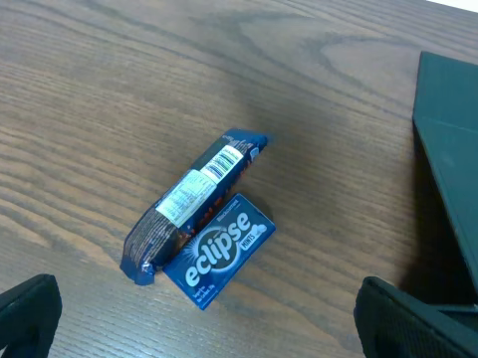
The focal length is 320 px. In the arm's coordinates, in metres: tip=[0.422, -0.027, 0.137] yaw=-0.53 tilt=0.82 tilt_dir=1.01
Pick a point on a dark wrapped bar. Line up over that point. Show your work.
Dark wrapped bar: pixel (188, 203)
Spot straight below the gripper: (196, 299)
Error right in the picture ≈ -0.007 m
Error up in the picture ≈ 0.063 m
Picture right, in the arm's axes = (cos(yaw), sin(yaw)) = (cos(-0.53), sin(-0.53)) = (0.863, -0.506)
Picture up, in the arm's axes = (-sin(yaw), cos(yaw)) = (0.506, 0.863)
Move = error right × picture right + error up × picture up = -0.007 × (0.863, -0.506) + 0.063 × (0.506, 0.863) = (0.026, 0.058) m
New position = tip + move = (0.422, -0.027) + (0.026, 0.058) = (0.448, 0.031) m
Length of the move = √(0.026² + 0.058²) = 0.064 m
Already lined up (within 0.02 m)? 0.064 ≥ 0.02, so no
